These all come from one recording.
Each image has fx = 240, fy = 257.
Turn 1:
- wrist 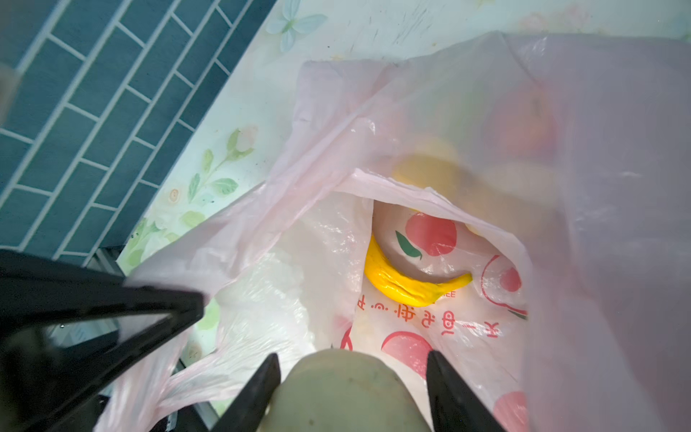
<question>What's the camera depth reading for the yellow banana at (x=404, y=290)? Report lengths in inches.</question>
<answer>9.9 in</answer>
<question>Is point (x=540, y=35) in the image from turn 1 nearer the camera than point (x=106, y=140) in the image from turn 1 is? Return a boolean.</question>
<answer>True</answer>
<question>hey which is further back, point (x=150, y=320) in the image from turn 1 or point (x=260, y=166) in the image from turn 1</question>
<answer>Point (x=260, y=166) in the image from turn 1</answer>
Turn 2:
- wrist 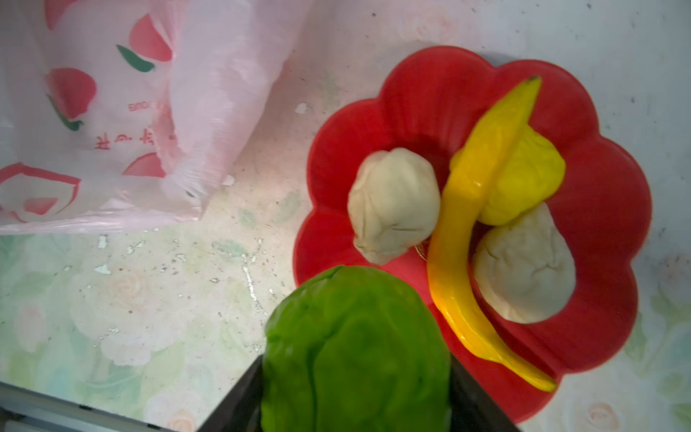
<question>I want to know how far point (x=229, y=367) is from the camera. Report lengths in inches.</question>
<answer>9.1 in</answer>
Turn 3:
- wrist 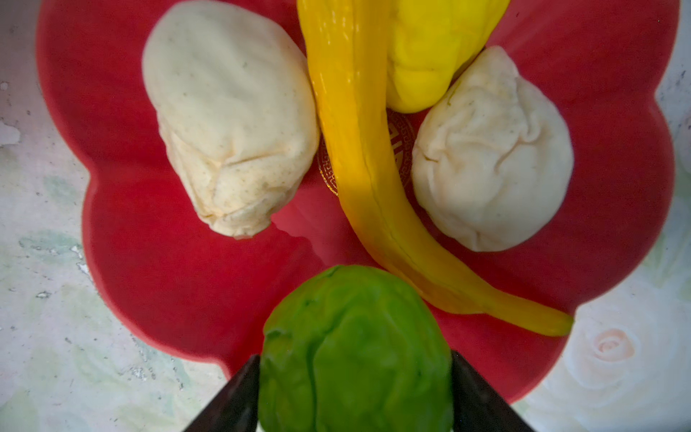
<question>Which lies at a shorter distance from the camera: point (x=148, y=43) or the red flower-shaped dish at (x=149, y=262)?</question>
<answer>Point (x=148, y=43)</answer>
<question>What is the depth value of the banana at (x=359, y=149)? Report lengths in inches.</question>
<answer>3.6 in</answer>
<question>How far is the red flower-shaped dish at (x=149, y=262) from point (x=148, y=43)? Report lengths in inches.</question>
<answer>3.0 in</answer>
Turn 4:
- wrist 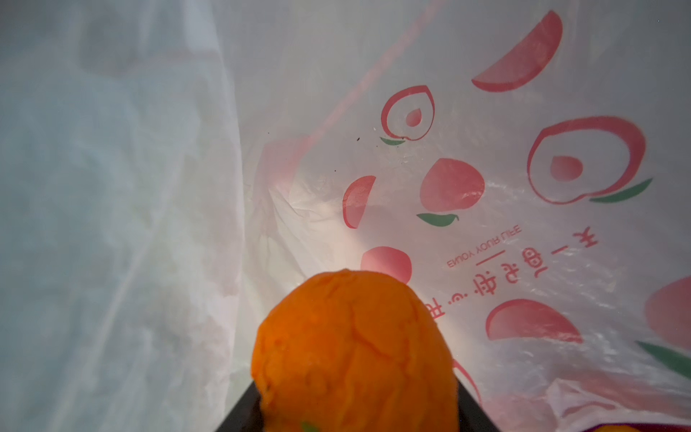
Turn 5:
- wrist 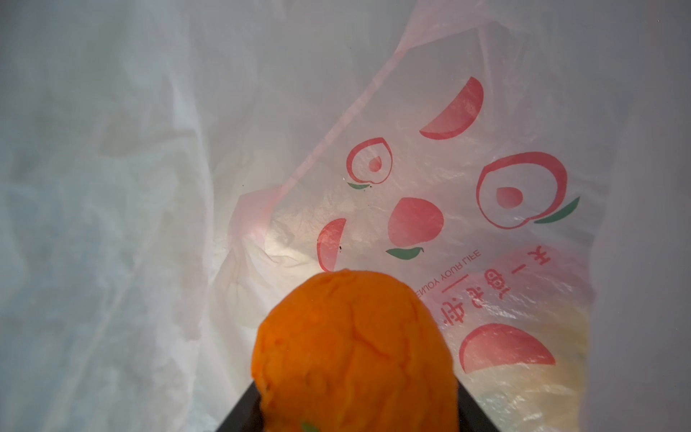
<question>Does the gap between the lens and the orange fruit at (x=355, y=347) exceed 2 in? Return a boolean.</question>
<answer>True</answer>
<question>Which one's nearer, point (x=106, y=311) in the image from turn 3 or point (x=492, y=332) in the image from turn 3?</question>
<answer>Point (x=492, y=332) in the image from turn 3</answer>
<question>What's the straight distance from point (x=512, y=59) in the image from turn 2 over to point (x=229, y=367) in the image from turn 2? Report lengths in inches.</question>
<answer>15.0 in</answer>
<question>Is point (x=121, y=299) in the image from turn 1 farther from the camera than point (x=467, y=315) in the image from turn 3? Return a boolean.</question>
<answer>False</answer>
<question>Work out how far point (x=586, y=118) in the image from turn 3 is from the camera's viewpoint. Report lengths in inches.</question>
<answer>4.5 in</answer>
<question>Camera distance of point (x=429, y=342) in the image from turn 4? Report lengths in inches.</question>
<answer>2.7 in</answer>
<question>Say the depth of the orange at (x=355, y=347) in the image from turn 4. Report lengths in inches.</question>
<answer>2.6 in</answer>
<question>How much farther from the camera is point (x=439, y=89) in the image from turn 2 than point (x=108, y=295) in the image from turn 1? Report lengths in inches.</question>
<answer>3.6 in</answer>
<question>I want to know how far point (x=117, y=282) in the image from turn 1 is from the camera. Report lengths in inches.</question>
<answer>4.1 in</answer>
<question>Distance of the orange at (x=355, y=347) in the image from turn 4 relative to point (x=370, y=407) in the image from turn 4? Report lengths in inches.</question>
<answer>0.5 in</answer>
